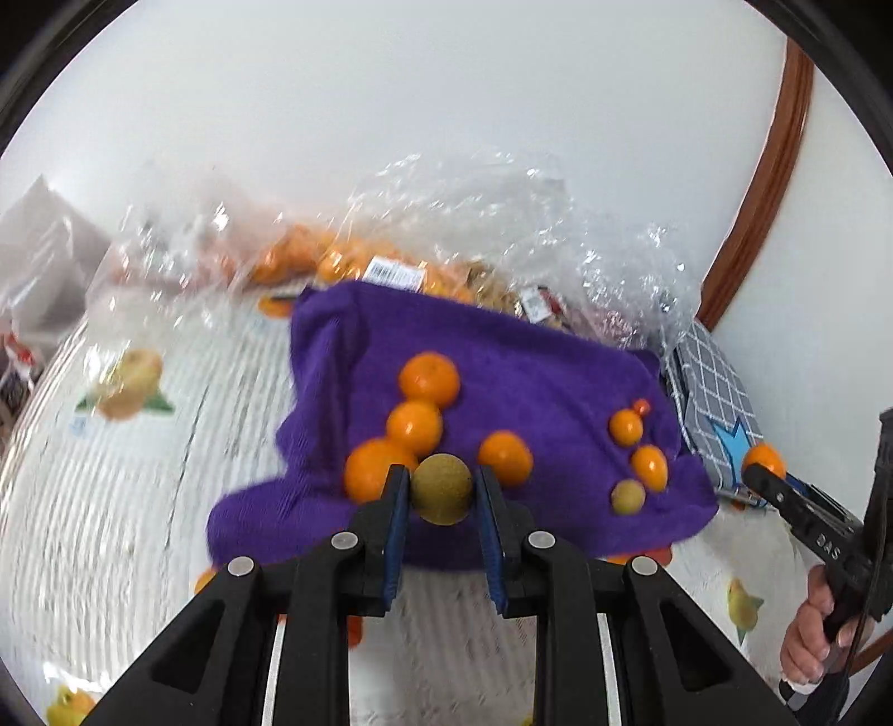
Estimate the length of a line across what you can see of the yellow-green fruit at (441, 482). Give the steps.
Real size: about 2.5 cm
Edge pixels: (441, 453), (441, 525)
Size in pixels = 525 - 453 = 72 px
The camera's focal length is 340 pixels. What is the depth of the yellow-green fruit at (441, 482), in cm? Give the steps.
Distance from the camera = focal length * real size / size in pixels = 340 * 2.5 / 72 = 11.8 cm
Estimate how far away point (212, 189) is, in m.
0.301
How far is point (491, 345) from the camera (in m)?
0.320
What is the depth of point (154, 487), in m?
0.135
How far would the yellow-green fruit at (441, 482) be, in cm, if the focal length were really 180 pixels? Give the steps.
Distance from the camera = focal length * real size / size in pixels = 180 * 2.5 / 72 = 6.2 cm
